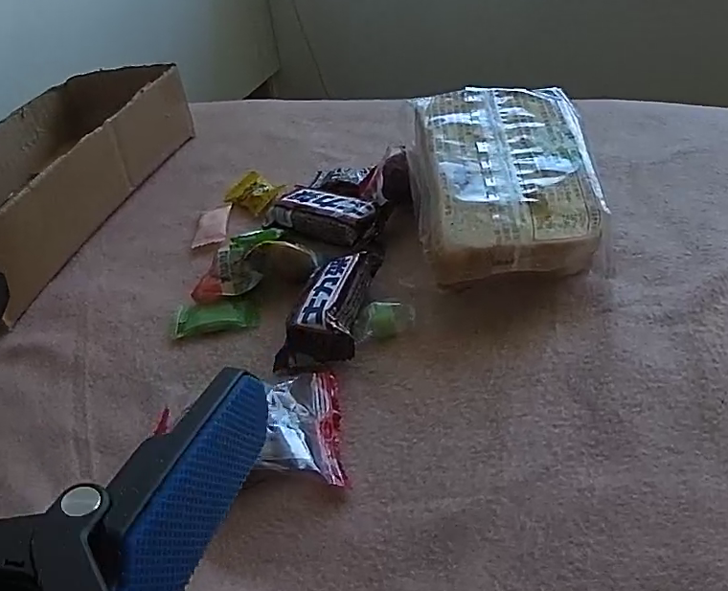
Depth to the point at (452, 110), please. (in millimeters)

292

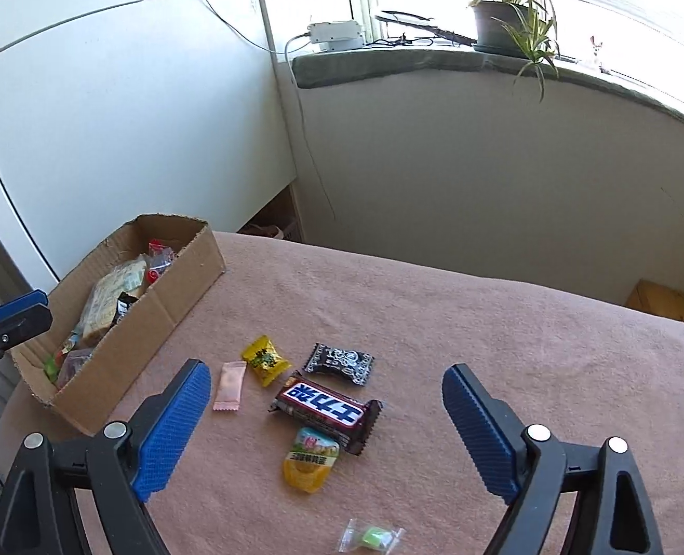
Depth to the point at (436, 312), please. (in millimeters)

275

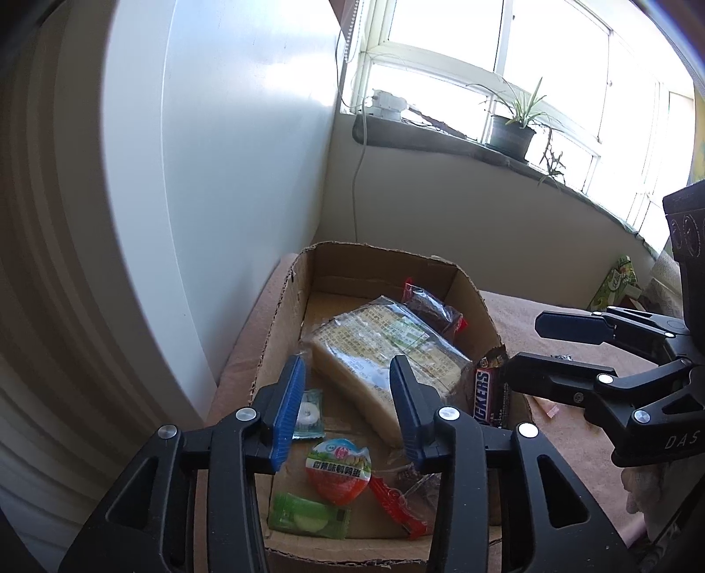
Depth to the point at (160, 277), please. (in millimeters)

102

